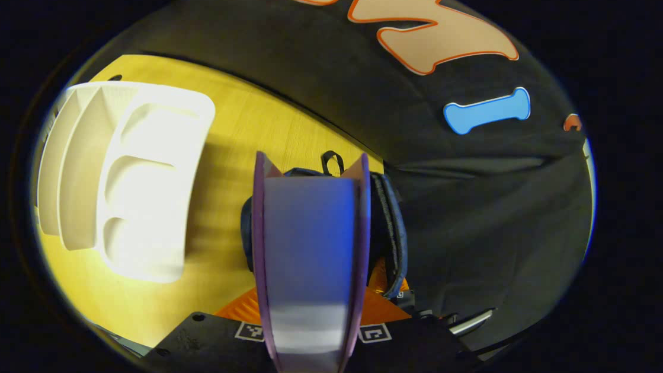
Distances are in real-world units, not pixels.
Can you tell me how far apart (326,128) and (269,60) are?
0.308 meters

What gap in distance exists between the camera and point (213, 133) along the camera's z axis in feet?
1.076

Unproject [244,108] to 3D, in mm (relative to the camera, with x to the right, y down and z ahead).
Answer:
(-203, -219, 387)

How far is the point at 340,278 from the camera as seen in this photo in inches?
2.48

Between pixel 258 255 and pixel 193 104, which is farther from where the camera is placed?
pixel 193 104

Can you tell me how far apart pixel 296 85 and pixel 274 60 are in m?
0.099

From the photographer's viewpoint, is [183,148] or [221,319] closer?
[221,319]

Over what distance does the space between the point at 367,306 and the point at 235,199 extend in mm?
329

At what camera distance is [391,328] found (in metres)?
0.063

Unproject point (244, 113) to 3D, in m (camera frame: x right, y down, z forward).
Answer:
(-0.199, -0.201, 0.387)

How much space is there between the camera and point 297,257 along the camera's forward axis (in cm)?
6.2

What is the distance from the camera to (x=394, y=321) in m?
0.069

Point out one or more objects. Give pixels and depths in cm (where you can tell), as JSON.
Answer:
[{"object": "yellow wooden table", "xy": [255, 130], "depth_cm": 39.7}, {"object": "thick book", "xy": [311, 248], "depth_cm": 6.4}, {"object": "dark blue schoolbag", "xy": [391, 231]}, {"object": "white bookshelf", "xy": [130, 178]}]

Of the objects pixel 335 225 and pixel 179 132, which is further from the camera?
pixel 179 132

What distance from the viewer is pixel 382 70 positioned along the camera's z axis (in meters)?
0.270

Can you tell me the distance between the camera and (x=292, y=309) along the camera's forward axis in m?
0.059

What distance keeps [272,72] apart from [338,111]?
20.0 centimetres

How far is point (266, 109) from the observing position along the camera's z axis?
0.428 meters
